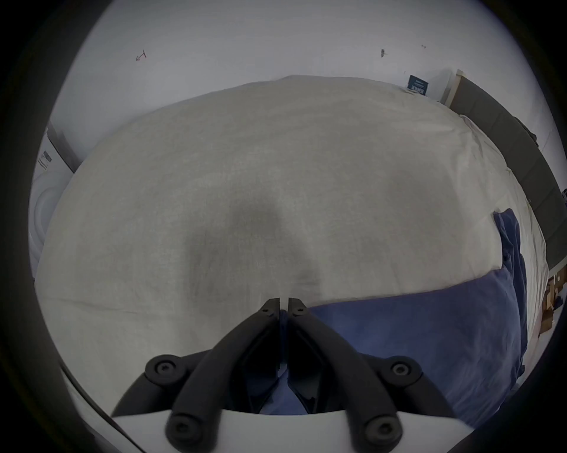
Tell me if pixel (384, 234) is beyond 30 centimetres from the camera. True or false?
Answer: False.
What's the depth of pixel (311, 165) in this frame in centimeters? No need to be exact. Don't use digits.
Answer: Nineteen centimetres.
Identify the one closer to the camera: pixel (220, 234) or pixel (192, 128).
Answer: Pixel (220, 234).
